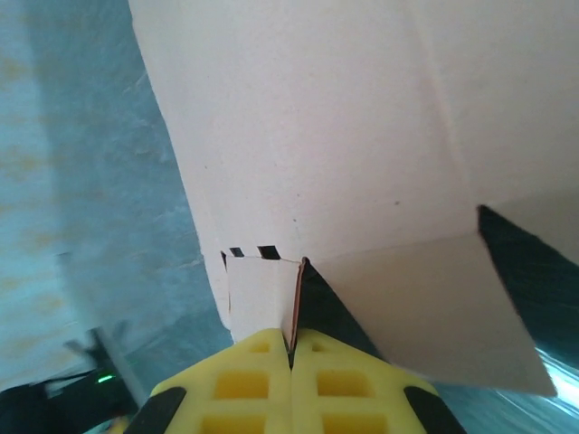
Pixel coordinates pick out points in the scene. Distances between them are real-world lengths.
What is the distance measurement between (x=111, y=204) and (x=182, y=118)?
0.183 metres

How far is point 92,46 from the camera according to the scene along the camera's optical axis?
281 mm

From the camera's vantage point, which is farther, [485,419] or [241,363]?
[485,419]

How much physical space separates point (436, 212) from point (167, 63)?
0.547 ft

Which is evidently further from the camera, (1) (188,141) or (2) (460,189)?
(1) (188,141)

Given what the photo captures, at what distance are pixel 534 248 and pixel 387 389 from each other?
49 millimetres

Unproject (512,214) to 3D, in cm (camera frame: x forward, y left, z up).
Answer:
(7.7, -4.8, 0.0)

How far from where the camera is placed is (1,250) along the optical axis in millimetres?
588

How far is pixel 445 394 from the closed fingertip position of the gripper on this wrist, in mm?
51

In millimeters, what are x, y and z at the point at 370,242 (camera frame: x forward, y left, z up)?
(101, -22, -8)

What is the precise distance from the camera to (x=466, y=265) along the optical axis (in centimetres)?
8.4

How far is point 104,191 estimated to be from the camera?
13.37 inches

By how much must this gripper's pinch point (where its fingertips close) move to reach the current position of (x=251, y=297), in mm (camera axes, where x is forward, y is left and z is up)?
(49, 17, 1)

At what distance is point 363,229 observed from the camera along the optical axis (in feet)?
0.333

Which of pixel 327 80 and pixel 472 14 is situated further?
pixel 327 80

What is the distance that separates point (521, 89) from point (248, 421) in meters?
0.078

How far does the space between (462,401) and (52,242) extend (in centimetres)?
72.1

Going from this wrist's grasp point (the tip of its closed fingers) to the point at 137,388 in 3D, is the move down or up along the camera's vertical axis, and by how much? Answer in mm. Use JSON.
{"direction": "down", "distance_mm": 169}

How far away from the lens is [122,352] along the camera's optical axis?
42.3 centimetres

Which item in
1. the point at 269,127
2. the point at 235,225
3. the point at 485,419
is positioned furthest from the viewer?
the point at 235,225

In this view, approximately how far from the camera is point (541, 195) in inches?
2.81

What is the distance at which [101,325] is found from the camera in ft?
1.594

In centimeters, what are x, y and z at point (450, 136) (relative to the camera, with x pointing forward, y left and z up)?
(7.9, -3.5, 1.8)

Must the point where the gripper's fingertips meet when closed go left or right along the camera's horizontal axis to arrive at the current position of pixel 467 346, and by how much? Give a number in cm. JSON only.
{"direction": "right", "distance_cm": 4.3}

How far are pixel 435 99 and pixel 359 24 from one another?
2.9 centimetres

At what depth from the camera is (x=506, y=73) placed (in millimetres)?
69

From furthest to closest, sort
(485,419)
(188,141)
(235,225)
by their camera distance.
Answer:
(188,141) → (235,225) → (485,419)
